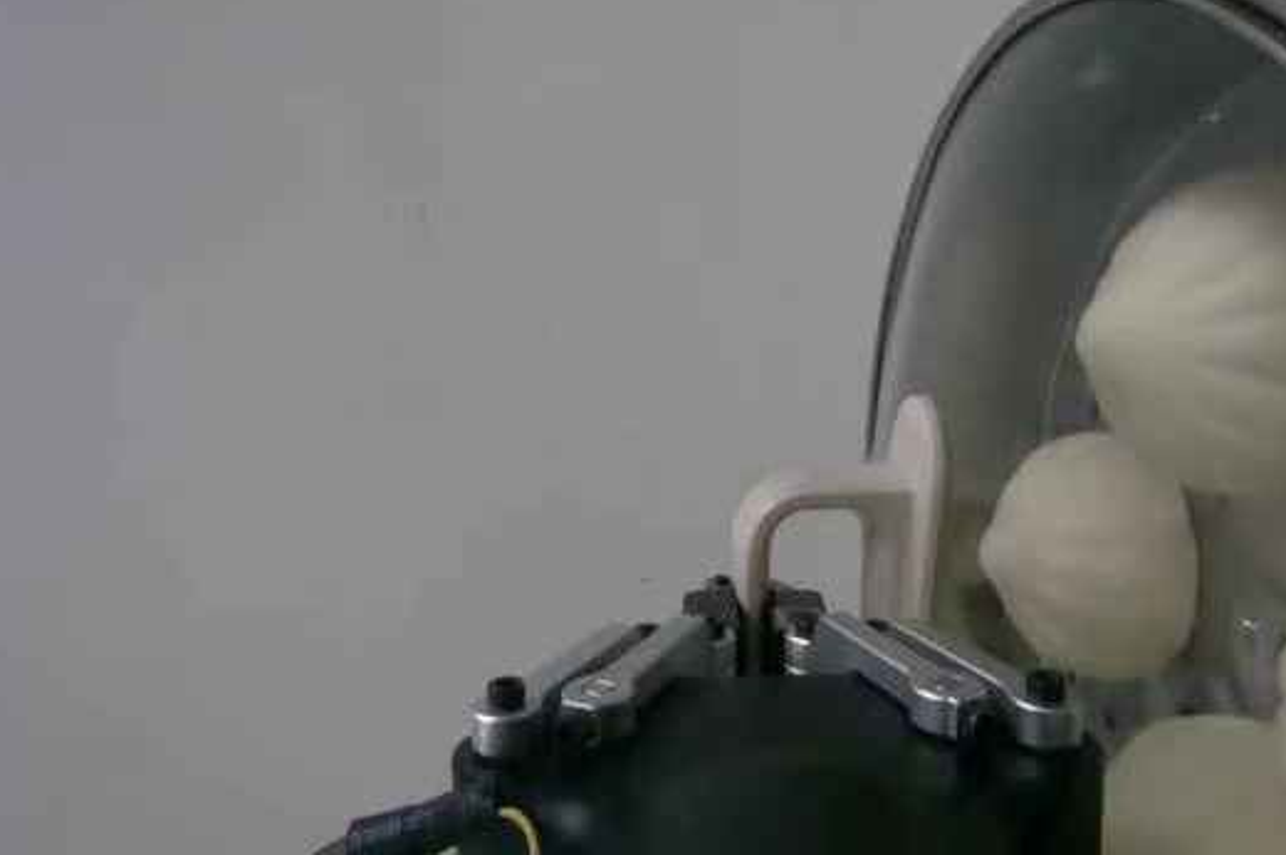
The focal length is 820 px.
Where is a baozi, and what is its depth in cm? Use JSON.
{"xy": [1252, 324], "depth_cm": 18.2}
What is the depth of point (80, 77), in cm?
48.7
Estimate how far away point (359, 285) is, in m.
0.50
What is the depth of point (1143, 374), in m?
0.20
